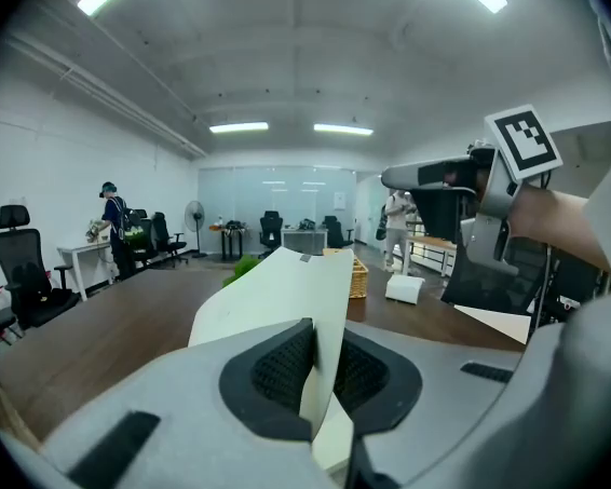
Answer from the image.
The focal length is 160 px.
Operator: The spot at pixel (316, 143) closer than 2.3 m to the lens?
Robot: No
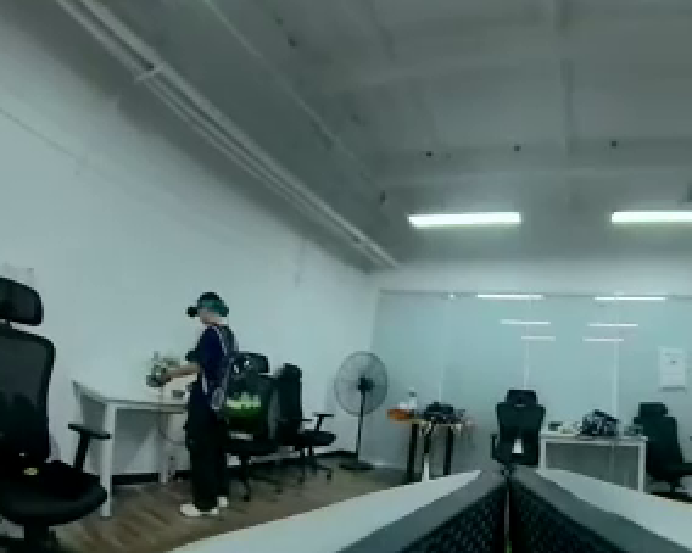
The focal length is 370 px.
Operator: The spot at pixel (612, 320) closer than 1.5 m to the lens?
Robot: No
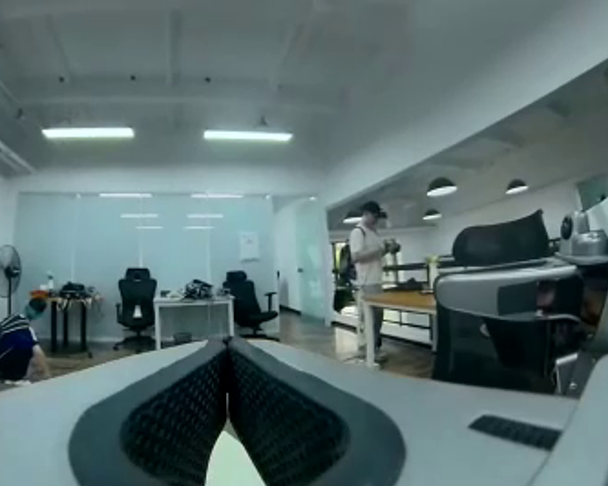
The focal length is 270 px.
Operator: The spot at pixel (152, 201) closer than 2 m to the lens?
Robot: No
